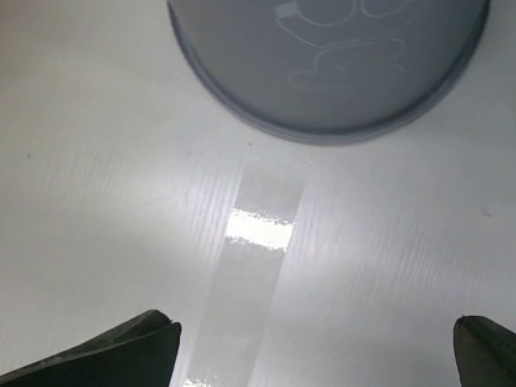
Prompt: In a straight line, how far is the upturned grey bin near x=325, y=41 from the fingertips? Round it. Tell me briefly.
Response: Estimated at 0.16 m.

